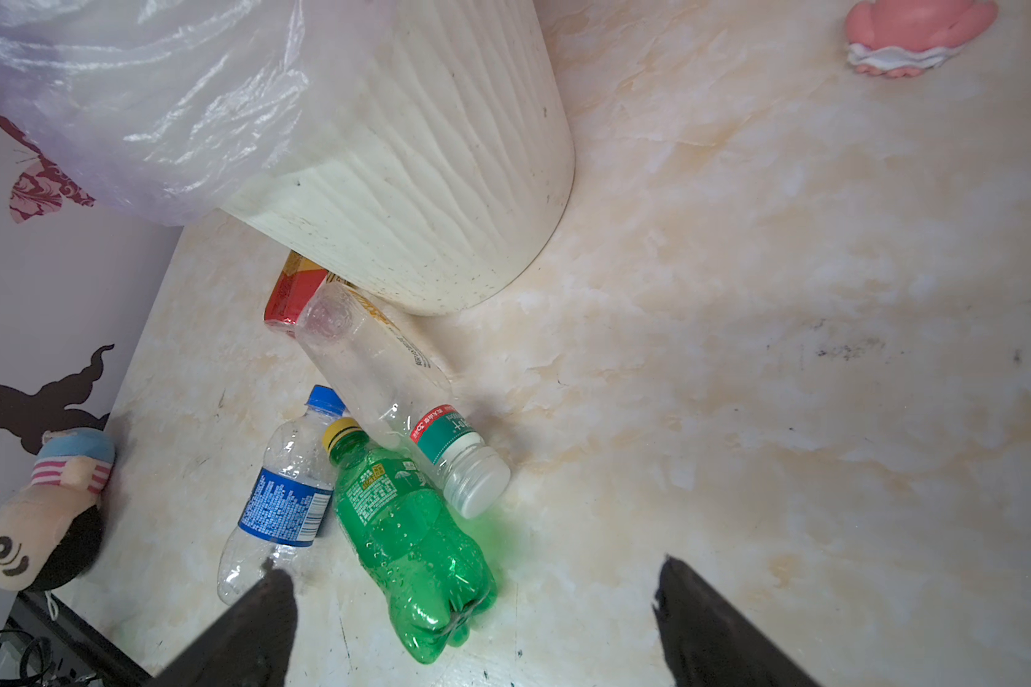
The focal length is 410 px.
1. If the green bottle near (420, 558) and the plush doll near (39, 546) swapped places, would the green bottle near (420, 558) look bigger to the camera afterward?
no
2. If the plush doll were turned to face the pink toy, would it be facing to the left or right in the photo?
right
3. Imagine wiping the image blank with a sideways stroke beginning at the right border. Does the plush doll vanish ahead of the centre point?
no
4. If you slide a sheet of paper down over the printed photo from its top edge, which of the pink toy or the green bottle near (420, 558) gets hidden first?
the pink toy
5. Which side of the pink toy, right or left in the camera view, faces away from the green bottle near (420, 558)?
right
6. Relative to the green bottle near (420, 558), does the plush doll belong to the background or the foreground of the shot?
the background
